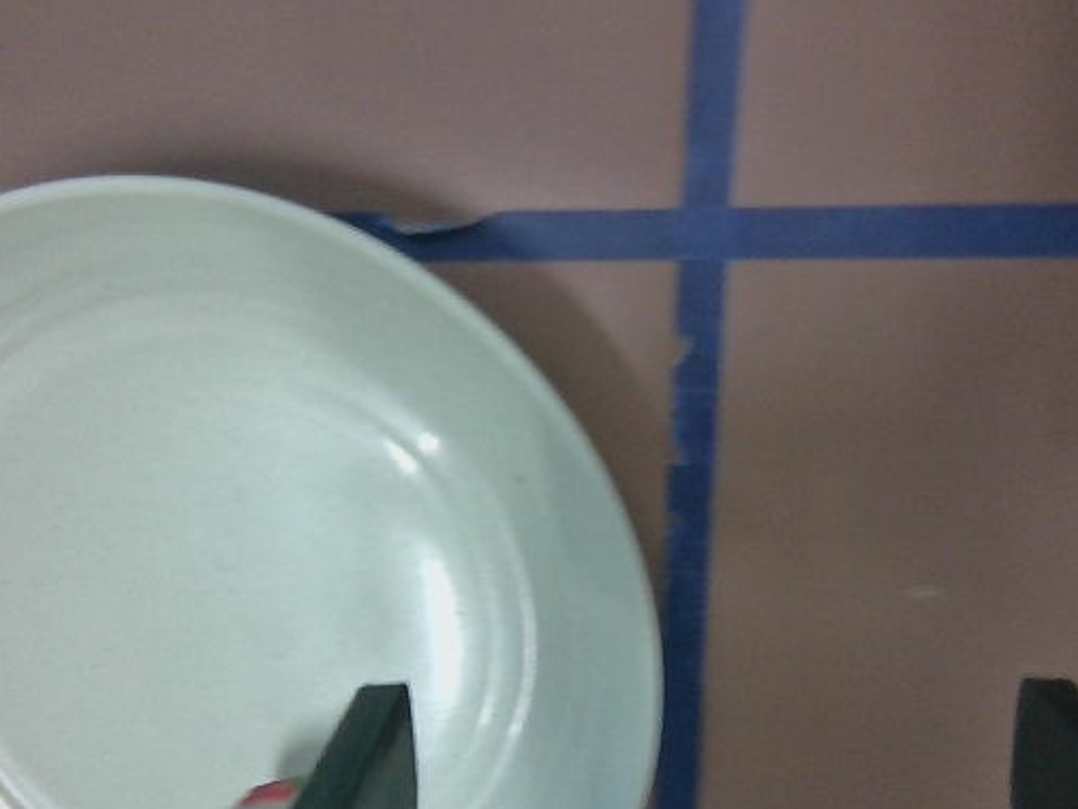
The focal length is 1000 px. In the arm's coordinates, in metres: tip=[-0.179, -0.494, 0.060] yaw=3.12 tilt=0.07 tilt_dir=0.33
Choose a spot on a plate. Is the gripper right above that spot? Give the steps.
Plate: pixel (253, 478)
Spot straight below the gripper: (717, 591)
Offset right in the picture ≈ -0.099 m
Offset up in the picture ≈ 0.026 m
Picture right, in the arm's axes = (cos(yaw), sin(yaw)) = (cos(3.12), sin(3.12)) = (-1.000, 0.022)
Picture up, in the arm's axes = (-sin(yaw), cos(yaw)) = (-0.022, -1.000)
Move = offset right × picture right + offset up × picture up = -0.099 × (-1.000, 0.022) + 0.026 × (-0.022, -1.000) = (0.098, -0.028) m
Goal = tip + move = (-0.179, -0.494) + (0.098, -0.028) = (-0.081, -0.522) m
Length of the move = √(0.098² + (-0.028)²) = 0.102 m
Lined up (within 0.02 m)? 0.102 ≥ 0.02, so no
